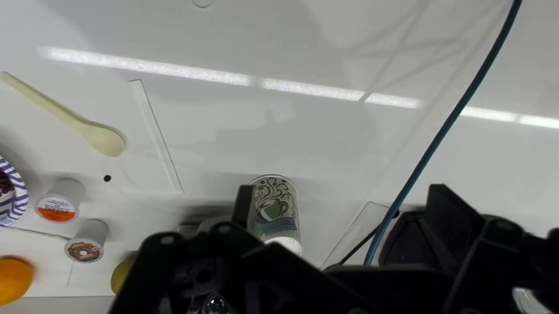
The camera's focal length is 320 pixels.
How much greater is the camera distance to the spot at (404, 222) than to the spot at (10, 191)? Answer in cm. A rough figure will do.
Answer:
Looks like 12cm.
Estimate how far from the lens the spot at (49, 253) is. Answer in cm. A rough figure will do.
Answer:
Depth: 50cm.
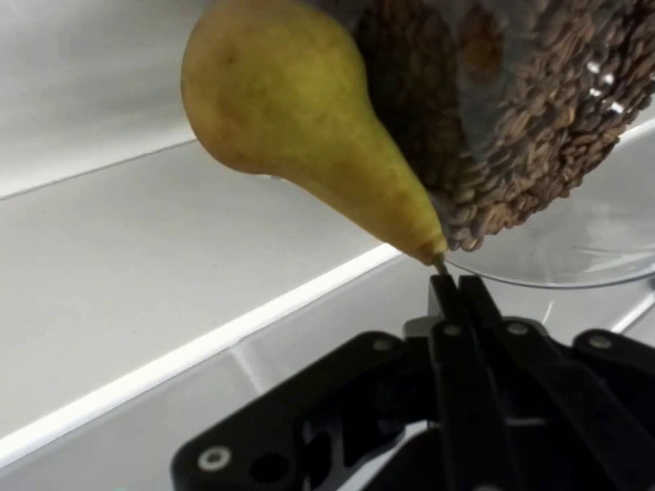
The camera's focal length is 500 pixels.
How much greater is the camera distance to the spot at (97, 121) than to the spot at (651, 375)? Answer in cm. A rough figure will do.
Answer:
Looks like 12cm.
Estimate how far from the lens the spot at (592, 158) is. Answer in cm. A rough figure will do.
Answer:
Depth: 26cm.
